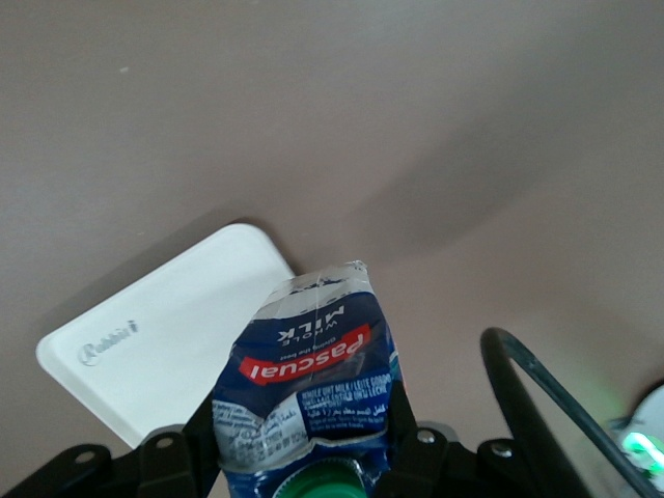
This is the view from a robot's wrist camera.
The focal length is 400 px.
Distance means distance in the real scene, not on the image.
The straight-line distance between the spot at pixel (504,398) and the spot at pixel (454,49) is 14in.
Between the spot at pixel (121,205) and the spot at pixel (342,400), the nearer to the camera turns out to be the spot at pixel (342,400).
The spot at pixel (257,137) lies at roughly 16in from the camera.
Along the optical axis, the spot at pixel (450,315) is offset behind the spot at pixel (454,49) by 4in.
Measured in 3D, the distance from the spot at pixel (342,400) to the spot at pixel (257,137) is 13in.
Seen from the camera, the spot at pixel (504,398) lies at a depth of 4in.
Taking depth into account, the spot at pixel (121,205) and the spot at pixel (364,435) are 15in apart.
The estimated depth of the spot at pixel (364,435) from the camera is 5in.
